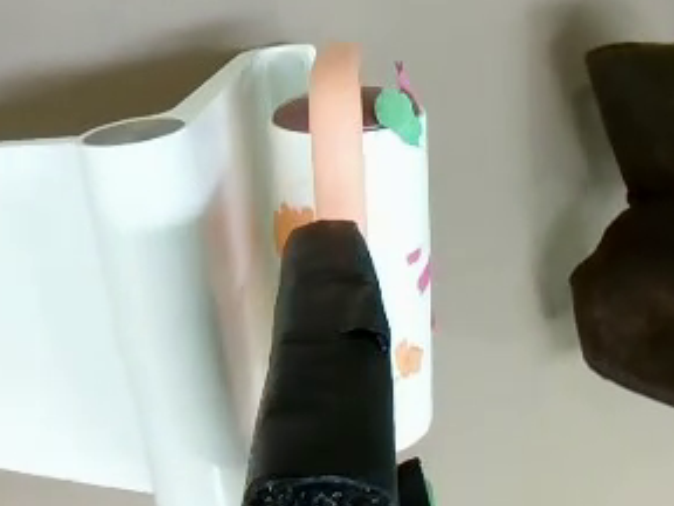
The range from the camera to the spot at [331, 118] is 18.3cm.
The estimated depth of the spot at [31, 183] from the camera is 19.7cm.
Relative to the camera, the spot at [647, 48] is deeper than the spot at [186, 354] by 11.4cm.
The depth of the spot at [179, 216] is 17.7cm.
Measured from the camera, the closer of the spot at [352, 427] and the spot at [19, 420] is the spot at [352, 427].
